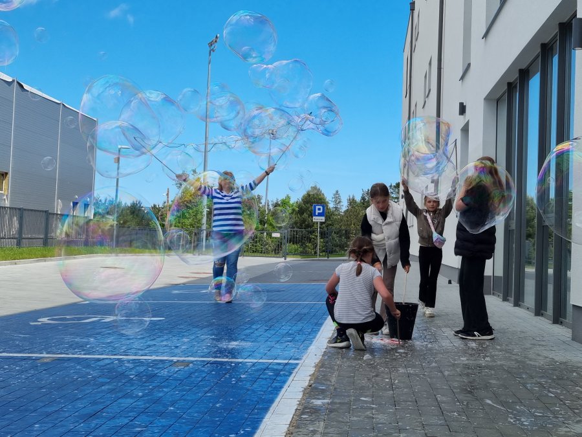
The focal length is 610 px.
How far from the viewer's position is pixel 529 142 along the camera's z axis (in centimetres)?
944

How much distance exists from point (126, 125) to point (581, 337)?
594 centimetres

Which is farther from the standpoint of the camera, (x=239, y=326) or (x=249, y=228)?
(x=249, y=228)

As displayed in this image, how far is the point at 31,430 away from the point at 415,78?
2821 centimetres

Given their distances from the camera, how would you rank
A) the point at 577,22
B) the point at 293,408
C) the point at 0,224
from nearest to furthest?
1. the point at 293,408
2. the point at 577,22
3. the point at 0,224

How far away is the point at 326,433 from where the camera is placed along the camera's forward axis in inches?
140

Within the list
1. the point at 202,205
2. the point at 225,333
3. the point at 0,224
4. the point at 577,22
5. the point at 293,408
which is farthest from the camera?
the point at 0,224

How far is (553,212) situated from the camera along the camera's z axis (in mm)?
5156

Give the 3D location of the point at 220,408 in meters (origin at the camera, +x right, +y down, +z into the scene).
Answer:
(-0.48, 1.28, 4.13)

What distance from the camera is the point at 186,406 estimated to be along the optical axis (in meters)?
4.16

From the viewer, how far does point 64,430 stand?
3.66 m

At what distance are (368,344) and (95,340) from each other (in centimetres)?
297

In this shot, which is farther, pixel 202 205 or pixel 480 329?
pixel 202 205

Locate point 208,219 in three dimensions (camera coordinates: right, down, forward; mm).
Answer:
(-1269, 10, 9422)

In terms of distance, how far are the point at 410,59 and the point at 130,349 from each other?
30251 mm

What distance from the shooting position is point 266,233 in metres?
34.6

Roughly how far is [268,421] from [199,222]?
568cm

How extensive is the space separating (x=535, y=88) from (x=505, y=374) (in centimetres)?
557

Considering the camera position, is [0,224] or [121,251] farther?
[0,224]

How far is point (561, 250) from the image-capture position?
746 centimetres

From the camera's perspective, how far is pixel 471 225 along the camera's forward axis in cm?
623

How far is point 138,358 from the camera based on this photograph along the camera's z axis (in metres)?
5.72

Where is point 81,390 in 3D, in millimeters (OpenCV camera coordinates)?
(-1559, 1282, 4562)
